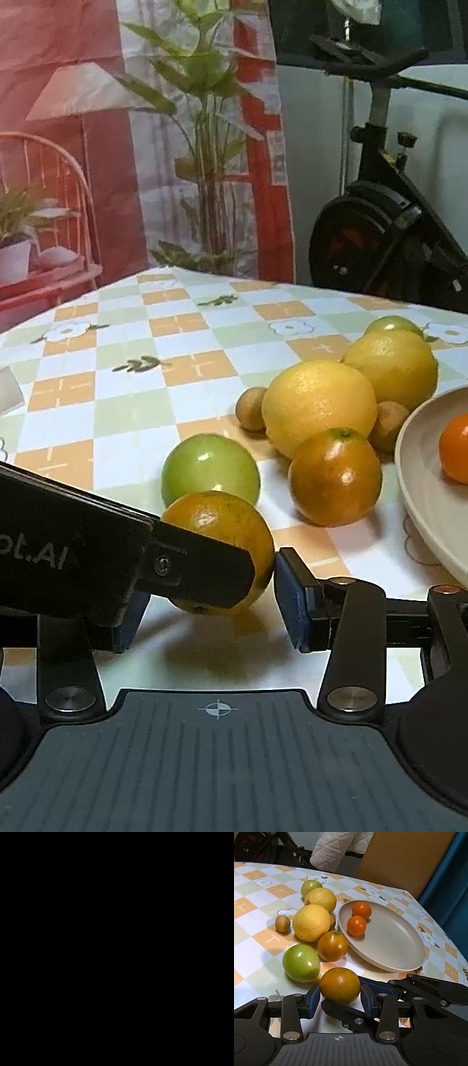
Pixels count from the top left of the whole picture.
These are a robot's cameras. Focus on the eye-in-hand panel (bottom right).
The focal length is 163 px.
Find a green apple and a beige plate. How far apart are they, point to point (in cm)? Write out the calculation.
Green apple: at (301, 963), depth ≈ 18.3 cm
Beige plate: at (397, 954), depth ≈ 30.2 cm
Difference in the image plane ≈ 15.7 cm
Depth difference = 30.2 - 18.3 = 11.9 cm
Straight-line distance = √(difference in the image plane² + depth difference²) = √(15.7² + 11.9²) = 19.7 cm
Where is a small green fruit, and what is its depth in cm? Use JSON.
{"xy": [310, 886], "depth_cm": 30.6}
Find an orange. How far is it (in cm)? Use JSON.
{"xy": [340, 988], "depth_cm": 14.5}
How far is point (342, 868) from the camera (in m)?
1.126
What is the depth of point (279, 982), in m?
0.193
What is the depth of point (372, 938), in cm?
31.0
